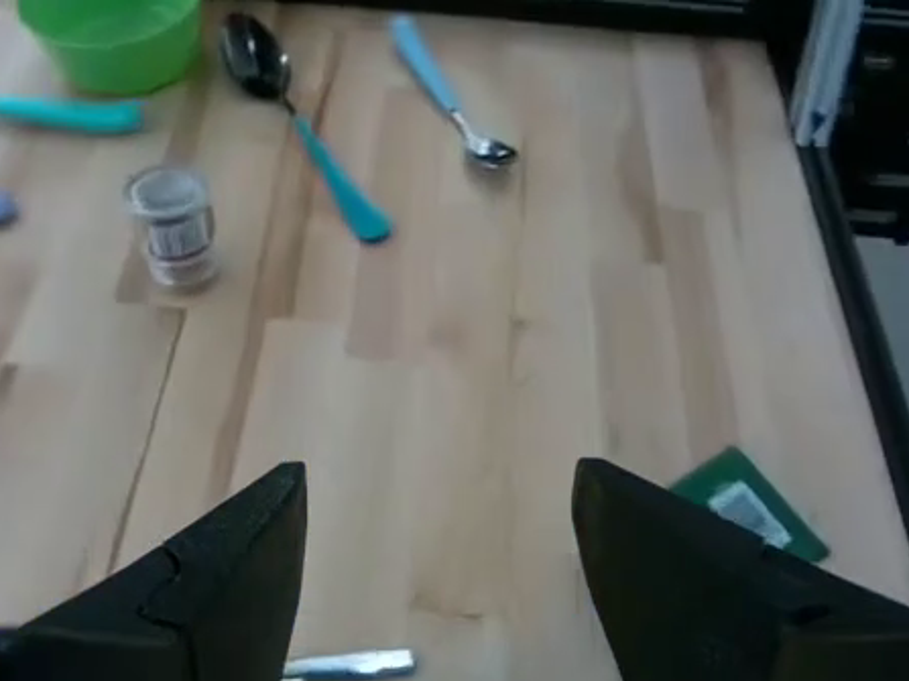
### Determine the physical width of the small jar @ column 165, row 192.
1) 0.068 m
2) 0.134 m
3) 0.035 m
3

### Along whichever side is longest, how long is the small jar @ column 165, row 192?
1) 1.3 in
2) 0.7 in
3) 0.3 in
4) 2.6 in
4

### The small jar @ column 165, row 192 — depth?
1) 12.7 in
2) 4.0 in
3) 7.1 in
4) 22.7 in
1

